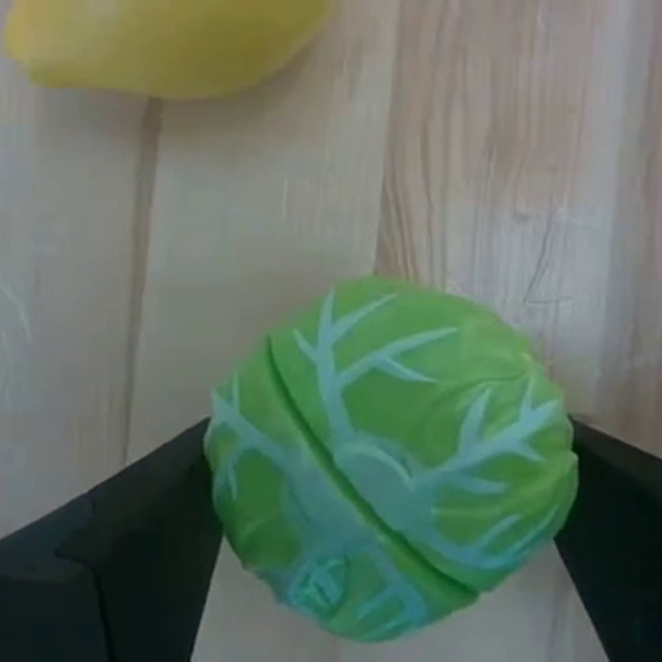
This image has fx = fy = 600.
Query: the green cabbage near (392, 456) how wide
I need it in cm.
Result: 4.9 centimetres
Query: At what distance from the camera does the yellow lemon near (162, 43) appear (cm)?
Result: 8.8 centimetres
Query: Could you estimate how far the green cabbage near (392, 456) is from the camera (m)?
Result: 0.075 metres
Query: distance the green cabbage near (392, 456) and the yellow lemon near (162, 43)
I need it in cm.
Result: 6.8 centimetres
